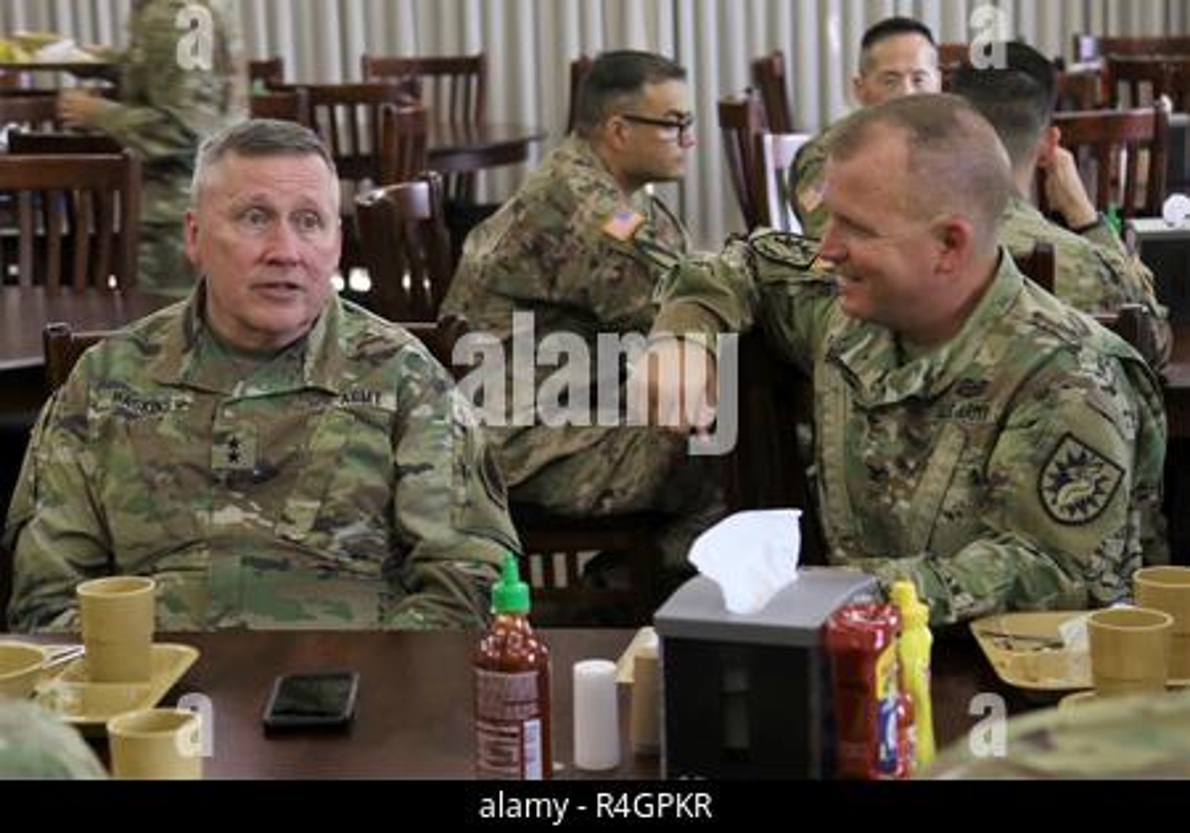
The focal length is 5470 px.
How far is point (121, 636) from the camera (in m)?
4.26
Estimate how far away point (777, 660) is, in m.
3.85
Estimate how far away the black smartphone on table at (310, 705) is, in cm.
418.9
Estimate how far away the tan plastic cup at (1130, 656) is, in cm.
409.2
